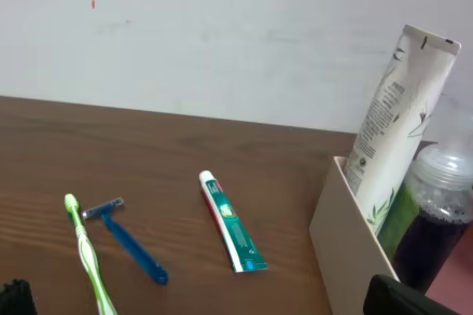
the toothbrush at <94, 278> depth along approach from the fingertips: 6 in
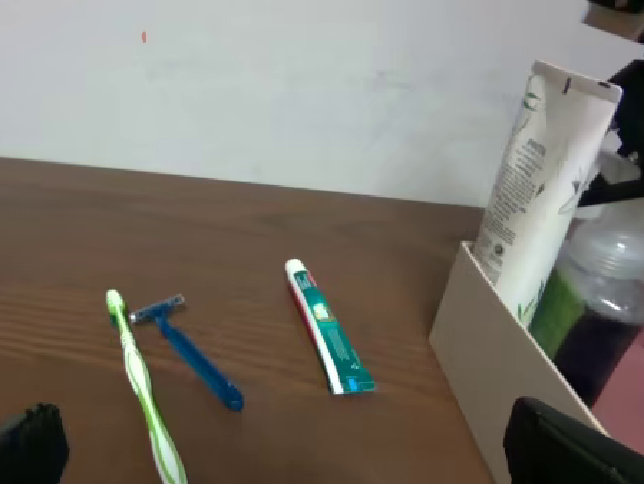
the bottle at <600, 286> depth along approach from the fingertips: 6 in
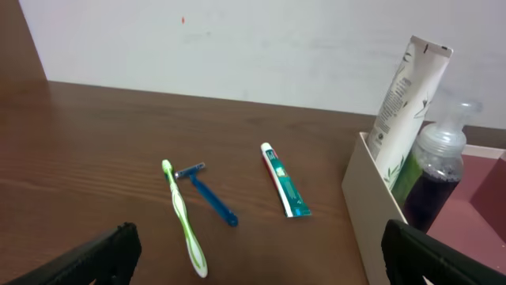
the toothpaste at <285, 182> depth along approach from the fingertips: 9 in
